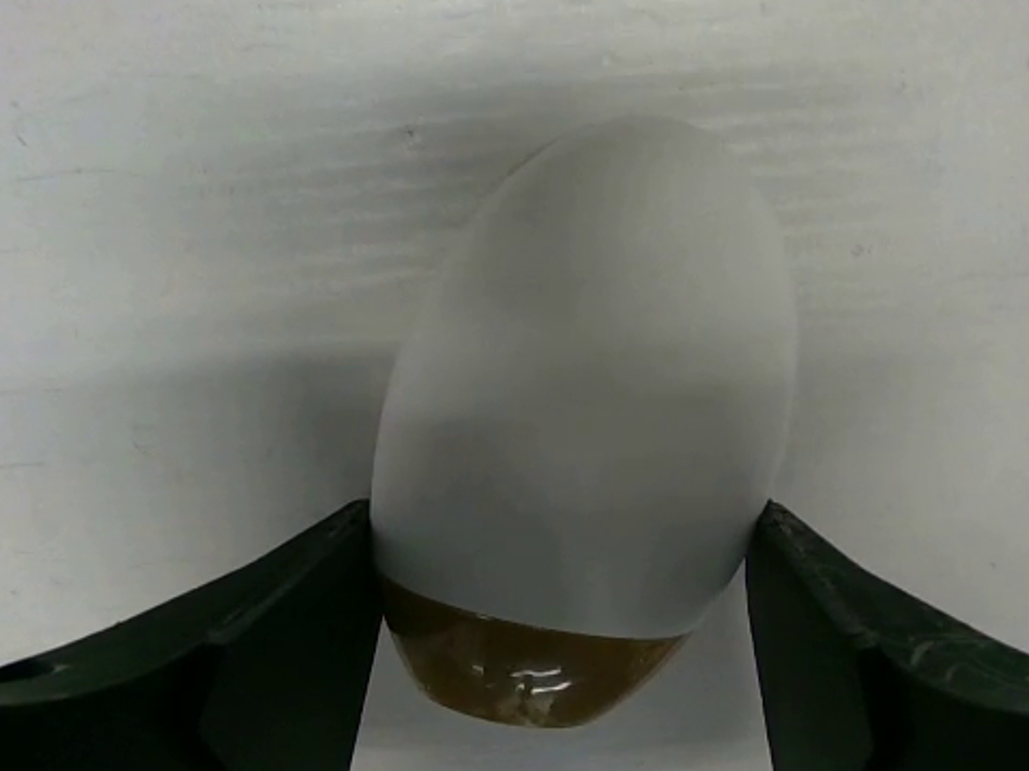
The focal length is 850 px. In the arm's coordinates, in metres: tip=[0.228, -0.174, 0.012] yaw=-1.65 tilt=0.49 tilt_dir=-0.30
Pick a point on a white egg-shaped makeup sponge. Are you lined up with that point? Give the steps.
White egg-shaped makeup sponge: pixel (589, 400)
Going straight down, the gripper lands at: (563, 519)
Error right in the picture ≈ 0.004 m
Error up in the picture ≈ 0.027 m
Picture right, in the arm's axes = (cos(yaw), sin(yaw)) = (cos(-1.65), sin(-1.65)) = (-0.079, -0.997)
Picture up, in the arm's axes = (-sin(yaw), cos(yaw)) = (0.997, -0.079)
Move = error right * picture right + error up * picture up = 0.004 * (-0.079, -0.997) + 0.027 * (0.997, -0.079) = (0.027, -0.006) m
Target = tip + move = (0.228, -0.174) + (0.027, -0.006) = (0.255, -0.180) m
Distance to move = sqrt(0.027^2 + (-0.006)^2) = 0.028 m
Lined up (within 0.02 m)? 0.028 >= 0.02, so no
